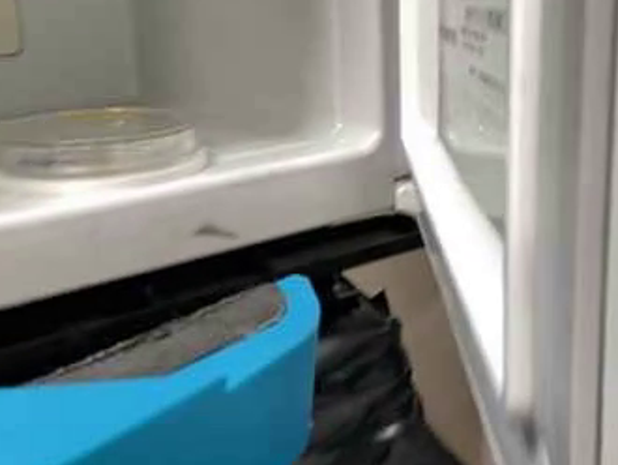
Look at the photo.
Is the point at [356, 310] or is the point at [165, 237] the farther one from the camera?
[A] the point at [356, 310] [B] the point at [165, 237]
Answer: A
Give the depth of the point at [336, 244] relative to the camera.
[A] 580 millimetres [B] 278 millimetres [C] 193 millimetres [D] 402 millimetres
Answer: D
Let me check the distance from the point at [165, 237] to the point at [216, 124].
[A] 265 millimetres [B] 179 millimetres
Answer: B
